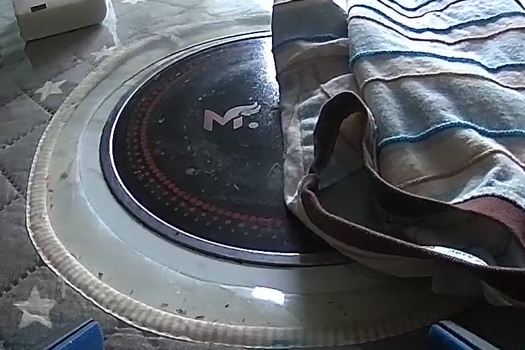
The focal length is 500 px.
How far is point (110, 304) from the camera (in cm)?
20.7
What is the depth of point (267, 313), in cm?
20.2
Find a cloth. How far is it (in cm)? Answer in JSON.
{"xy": [452, 145], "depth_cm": 22.5}
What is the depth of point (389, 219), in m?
0.212
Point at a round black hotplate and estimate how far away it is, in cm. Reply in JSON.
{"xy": [193, 151], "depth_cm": 28.8}
